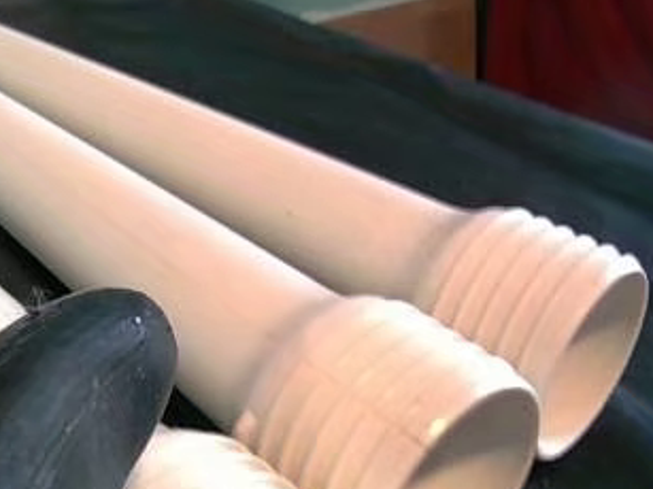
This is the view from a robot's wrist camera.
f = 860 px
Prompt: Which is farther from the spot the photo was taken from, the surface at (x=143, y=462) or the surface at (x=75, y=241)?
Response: The surface at (x=75, y=241) is more distant.

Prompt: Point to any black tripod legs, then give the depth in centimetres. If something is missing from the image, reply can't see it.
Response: can't see it

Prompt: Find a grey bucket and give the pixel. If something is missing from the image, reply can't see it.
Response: can't see it

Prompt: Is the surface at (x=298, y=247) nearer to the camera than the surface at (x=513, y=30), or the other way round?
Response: the surface at (x=298, y=247)

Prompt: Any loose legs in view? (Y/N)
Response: Y

